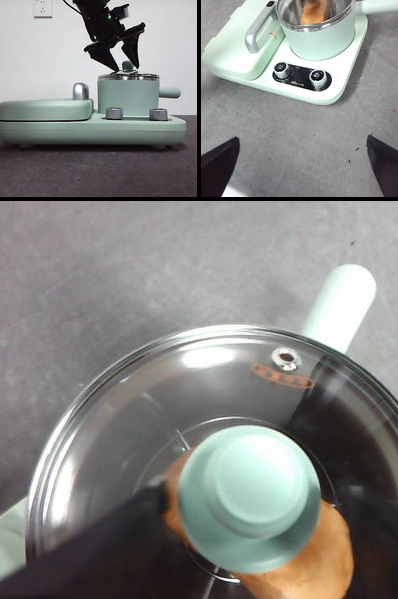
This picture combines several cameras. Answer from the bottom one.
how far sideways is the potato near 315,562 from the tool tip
Right by 2.0cm

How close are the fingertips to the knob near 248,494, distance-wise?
1.7cm

